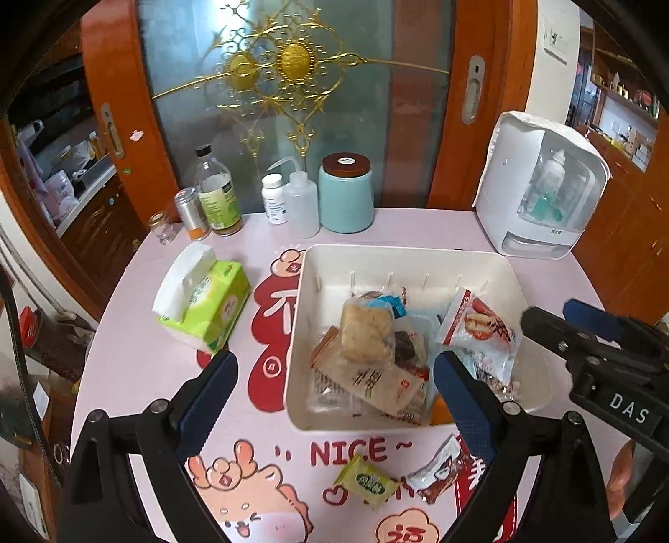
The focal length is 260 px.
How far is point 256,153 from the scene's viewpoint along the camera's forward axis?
19.32 inches

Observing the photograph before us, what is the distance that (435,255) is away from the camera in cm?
35.6

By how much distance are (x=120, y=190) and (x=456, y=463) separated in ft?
5.853

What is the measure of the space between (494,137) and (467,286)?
1.042 feet

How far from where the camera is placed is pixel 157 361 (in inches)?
13.01

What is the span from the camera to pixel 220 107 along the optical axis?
1.284 ft

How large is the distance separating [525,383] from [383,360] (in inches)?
8.19

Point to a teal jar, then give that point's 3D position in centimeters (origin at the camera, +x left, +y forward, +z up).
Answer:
[346,192], at (-2.5, 43.0, 15.8)

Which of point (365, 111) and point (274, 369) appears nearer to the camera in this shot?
point (274, 369)

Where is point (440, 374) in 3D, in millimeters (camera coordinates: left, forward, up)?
(-47, 102, -41)

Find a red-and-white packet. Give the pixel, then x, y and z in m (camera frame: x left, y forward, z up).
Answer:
(477, 329), at (-0.164, 0.257, -0.053)

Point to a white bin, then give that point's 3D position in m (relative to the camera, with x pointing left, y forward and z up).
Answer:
(401, 256), at (-0.099, 0.361, 0.039)

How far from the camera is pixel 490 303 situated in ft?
1.233

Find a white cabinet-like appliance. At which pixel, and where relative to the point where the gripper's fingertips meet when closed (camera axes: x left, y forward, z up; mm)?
[539,188], offset (-393, 215, 215)

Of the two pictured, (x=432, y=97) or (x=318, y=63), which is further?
(x=432, y=97)

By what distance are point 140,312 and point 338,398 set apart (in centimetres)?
39.9

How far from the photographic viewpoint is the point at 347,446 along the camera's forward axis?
26.7 cm

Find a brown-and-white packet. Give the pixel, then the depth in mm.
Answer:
(443, 472), 223 mm

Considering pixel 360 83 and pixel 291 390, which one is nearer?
pixel 291 390

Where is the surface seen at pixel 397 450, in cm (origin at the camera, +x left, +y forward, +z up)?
(-7.9, 26.0, -20.5)

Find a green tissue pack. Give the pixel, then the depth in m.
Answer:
[205, 301], 0.321 m

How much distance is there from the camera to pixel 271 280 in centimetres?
43.2

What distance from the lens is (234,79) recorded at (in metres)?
0.347
